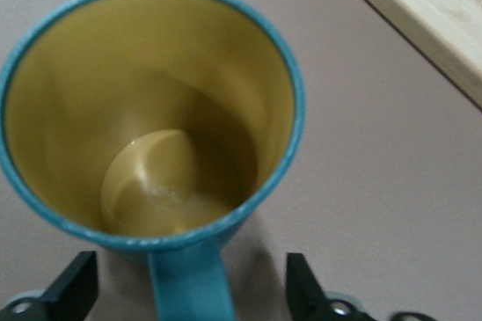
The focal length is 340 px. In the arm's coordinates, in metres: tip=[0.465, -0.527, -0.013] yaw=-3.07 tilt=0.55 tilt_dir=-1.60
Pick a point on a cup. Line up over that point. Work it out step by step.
Cup: at (193, 317)
Where the gripper would land: (191, 274)
Error right in the picture ≈ 0.001 m
Error up in the picture ≈ -0.018 m
Picture right, in the arm's axes = (cos(yaw), sin(yaw)) = (cos(-3.07), sin(-3.07)) = (-0.997, -0.072)
Picture up, in the arm's axes = (-sin(yaw), cos(yaw)) = (0.072, -0.997)
Move = error right × picture right + error up × picture up = 0.001 × (-0.997, -0.072) + (-0.018) × (0.072, -0.997) = (-0.002, 0.018) m
New position = tip + move = (0.465, -0.527) + (-0.002, 0.018) = (0.463, -0.509) m
Distance to move = √((-0.002)² + 0.018²) = 0.018 m
Lined up already (within 0.02 m)? 0.018 < 0.02, so yes
